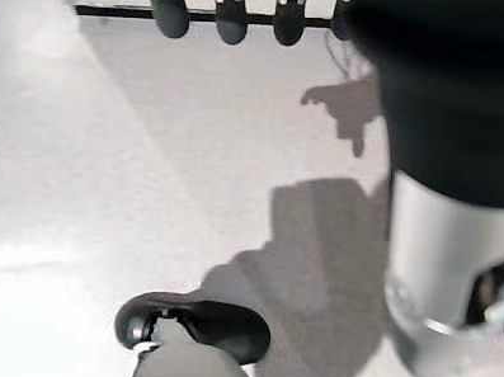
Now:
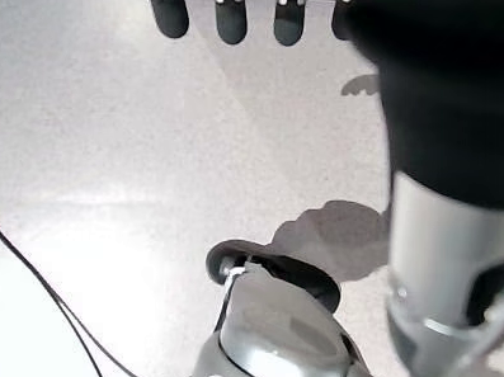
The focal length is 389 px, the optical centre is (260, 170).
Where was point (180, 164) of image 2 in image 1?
[83, 211]
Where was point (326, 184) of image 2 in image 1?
[250, 217]
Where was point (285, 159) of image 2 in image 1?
[203, 194]
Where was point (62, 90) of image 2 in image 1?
out of view
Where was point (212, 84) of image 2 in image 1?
[116, 119]
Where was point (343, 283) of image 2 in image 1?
[274, 322]
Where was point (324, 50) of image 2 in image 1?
[241, 76]
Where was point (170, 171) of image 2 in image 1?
[70, 221]
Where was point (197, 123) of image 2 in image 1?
[100, 164]
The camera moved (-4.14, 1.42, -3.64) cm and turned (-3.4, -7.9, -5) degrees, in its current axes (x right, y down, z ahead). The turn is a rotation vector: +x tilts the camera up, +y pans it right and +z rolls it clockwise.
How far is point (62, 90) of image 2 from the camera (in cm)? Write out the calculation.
Match in image 1: out of view, so can't triangulate
Depth ~ 58.2 cm
